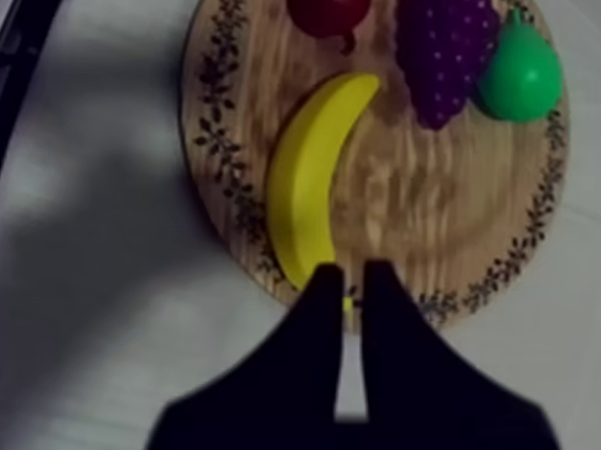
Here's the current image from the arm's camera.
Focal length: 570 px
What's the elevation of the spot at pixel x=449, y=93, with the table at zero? 3.0 centimeters
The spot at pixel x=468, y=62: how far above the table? 4.1 centimeters
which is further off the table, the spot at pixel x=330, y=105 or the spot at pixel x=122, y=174 the spot at pixel x=330, y=105
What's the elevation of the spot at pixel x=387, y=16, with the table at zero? 0.0 centimeters
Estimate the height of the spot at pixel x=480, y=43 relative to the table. 4.4 centimeters
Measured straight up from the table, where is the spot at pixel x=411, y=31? 1.9 centimeters
